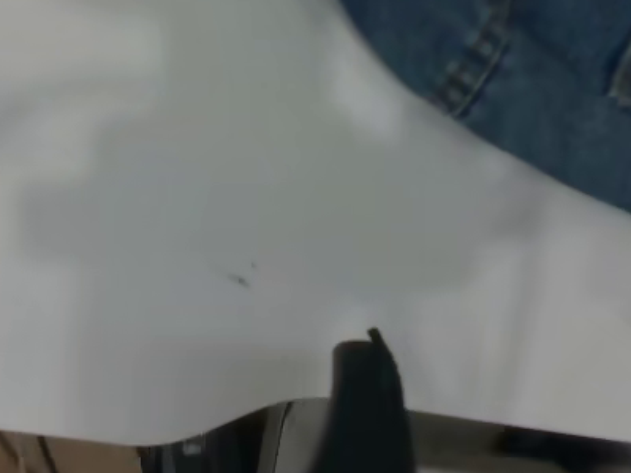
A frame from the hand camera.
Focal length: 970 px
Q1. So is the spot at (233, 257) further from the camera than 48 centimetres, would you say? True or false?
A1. false

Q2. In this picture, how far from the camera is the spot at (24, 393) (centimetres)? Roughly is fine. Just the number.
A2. 29

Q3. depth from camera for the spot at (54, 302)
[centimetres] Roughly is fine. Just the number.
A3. 29

